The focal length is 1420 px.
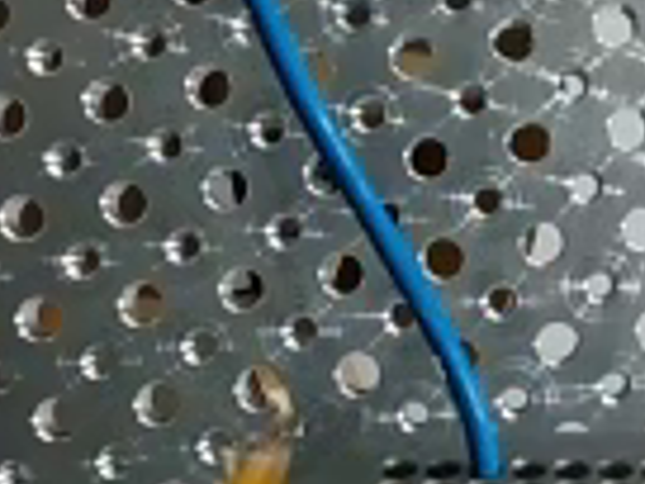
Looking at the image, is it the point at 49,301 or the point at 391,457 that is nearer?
the point at 391,457

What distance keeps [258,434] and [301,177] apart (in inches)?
2.02

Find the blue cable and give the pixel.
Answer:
(324,125)

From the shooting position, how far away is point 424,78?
279mm

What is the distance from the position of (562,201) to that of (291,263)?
0.179 feet

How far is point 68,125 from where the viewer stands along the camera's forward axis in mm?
288

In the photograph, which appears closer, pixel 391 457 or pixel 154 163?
pixel 391 457

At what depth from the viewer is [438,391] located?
0.280 meters

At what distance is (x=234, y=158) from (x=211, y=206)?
0.010 m

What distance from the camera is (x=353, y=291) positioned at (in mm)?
285

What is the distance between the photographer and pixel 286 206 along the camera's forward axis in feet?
0.929

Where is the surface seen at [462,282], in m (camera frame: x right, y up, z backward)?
(0.027, -0.008, -0.279)

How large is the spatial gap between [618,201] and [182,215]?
85 mm

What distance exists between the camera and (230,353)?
11.22 inches

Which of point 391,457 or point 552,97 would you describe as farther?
point 552,97

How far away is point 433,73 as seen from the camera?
0.279 metres

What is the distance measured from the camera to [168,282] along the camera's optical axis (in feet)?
0.939

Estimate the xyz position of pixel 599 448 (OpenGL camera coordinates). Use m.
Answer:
(0.024, -0.018, -0.122)
